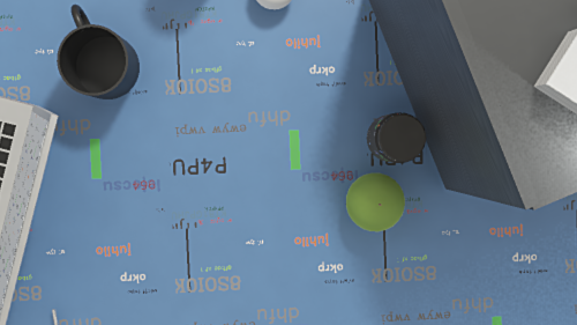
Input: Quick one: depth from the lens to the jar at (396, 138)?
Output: The depth is 96.4 centimetres.
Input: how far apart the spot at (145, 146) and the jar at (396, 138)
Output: Best guess: 34.1 centimetres.
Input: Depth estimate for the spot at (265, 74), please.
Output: I'd estimate 105.9 centimetres.
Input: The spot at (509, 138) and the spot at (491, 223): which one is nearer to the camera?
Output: That's the spot at (509, 138).
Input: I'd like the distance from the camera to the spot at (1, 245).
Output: 99.6 centimetres or so.
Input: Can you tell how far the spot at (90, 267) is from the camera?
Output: I'd estimate 105.8 centimetres.
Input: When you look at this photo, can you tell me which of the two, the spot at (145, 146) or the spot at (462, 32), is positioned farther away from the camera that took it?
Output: It would be the spot at (145, 146).
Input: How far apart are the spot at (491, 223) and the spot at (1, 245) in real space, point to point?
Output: About 65.4 centimetres.
